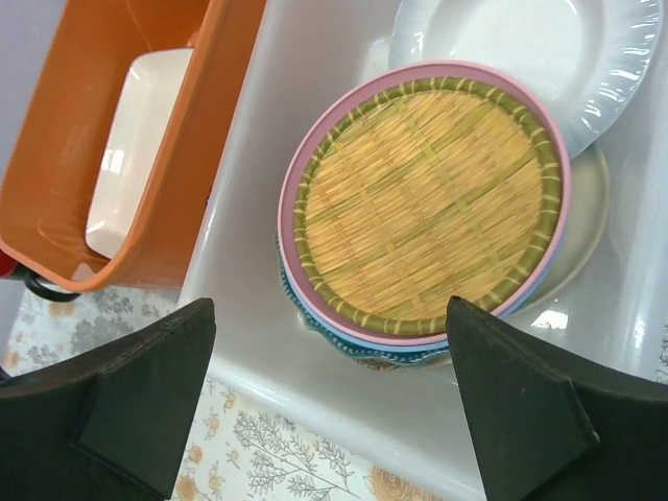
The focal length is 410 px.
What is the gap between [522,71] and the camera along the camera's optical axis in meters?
0.293

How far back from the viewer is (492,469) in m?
0.106

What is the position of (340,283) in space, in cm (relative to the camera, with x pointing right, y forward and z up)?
(0.4, 27.2, -1.9)

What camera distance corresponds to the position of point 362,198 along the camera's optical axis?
290 mm

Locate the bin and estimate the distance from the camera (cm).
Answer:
[245,344], 34.2 cm

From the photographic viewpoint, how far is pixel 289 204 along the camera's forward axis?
12.61 inches

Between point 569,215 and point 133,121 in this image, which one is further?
point 133,121

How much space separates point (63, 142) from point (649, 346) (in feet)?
1.926

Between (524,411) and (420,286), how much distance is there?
0.531 ft

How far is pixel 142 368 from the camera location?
9.3 cm

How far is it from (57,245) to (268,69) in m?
0.332

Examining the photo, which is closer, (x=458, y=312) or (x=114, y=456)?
(x=114, y=456)

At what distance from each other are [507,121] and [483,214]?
5.8 cm

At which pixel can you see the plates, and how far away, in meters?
[553,63], 0.283 meters

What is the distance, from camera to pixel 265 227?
378 mm

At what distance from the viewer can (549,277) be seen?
0.276 metres

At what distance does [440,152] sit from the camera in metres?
0.269

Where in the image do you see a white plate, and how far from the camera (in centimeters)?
(501, 41), 30.5 centimeters

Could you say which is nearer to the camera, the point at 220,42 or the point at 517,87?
the point at 517,87

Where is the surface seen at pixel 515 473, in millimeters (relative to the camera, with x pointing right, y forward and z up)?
(41, 93, -50)
